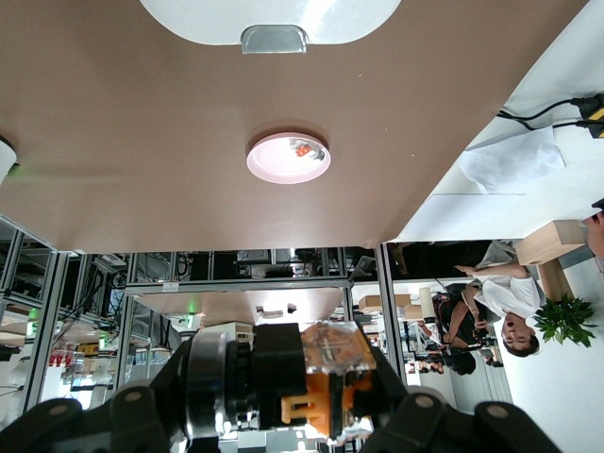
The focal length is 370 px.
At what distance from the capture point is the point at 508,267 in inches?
86.66

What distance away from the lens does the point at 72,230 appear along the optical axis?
1.130 metres

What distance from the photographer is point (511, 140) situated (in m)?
0.805

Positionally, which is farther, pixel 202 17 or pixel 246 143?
pixel 246 143

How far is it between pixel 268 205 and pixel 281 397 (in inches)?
36.63

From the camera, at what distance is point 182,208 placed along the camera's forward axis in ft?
3.362

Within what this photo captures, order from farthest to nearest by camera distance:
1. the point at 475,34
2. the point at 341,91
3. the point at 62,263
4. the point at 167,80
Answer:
1. the point at 62,263
2. the point at 341,91
3. the point at 167,80
4. the point at 475,34

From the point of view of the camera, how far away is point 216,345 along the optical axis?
12.6 cm

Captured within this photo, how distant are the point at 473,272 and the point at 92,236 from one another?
199.6 cm

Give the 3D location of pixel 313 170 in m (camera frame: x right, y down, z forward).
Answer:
(0.020, -0.138, 0.843)

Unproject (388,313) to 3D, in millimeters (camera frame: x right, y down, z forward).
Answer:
(289, 288, 1264)

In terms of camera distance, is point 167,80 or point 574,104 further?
point 574,104

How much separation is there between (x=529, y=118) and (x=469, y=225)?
0.591m

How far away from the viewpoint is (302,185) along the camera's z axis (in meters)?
0.938

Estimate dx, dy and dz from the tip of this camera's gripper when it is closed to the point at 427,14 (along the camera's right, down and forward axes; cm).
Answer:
(18.2, -36.4, 34.2)

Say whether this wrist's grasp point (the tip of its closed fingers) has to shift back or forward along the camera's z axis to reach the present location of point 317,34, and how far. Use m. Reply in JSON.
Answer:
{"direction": "forward", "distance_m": 0.188}

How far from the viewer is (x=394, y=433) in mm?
88

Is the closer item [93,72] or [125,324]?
[93,72]

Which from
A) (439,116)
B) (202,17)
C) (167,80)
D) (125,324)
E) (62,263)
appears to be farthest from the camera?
(125,324)

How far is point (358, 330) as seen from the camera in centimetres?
14.2

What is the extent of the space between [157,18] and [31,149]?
59.1 cm

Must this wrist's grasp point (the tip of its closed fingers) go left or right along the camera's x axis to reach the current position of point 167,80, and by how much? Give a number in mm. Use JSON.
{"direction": "left", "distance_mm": 213}

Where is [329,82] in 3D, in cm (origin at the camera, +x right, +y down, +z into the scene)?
(4.2, -25.0, 61.5)

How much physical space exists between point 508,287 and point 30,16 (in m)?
2.518

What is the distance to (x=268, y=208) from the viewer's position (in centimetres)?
105.3

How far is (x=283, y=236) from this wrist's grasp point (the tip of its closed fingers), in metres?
1.109

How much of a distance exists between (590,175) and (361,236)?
0.682 meters
